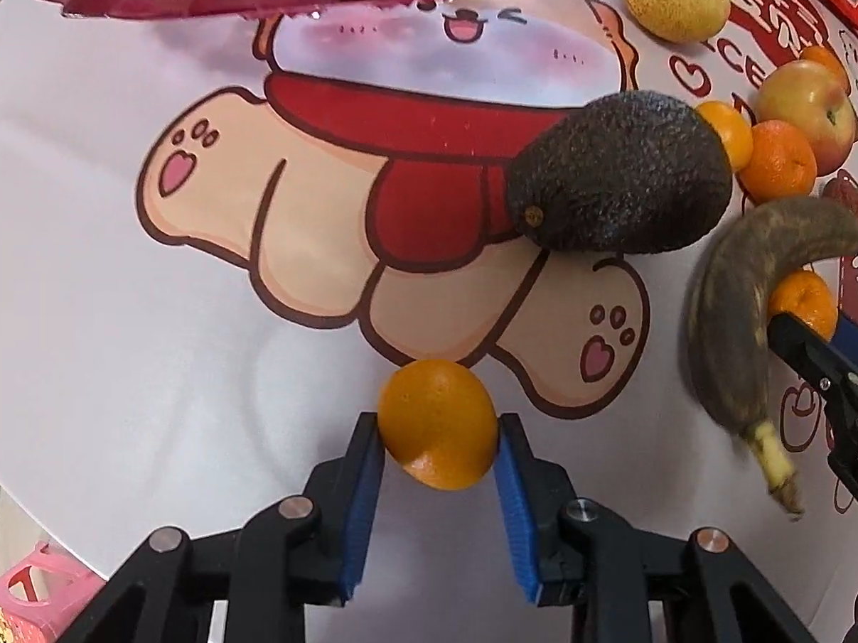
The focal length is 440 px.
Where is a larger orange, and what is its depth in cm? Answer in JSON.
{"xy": [436, 411], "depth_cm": 10.5}
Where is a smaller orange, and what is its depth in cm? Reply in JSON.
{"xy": [728, 122], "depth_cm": 14.8}
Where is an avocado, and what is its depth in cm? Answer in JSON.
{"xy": [630, 174], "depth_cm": 11.5}
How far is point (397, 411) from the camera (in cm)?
10.8
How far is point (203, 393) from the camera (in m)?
0.132
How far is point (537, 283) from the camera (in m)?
0.153
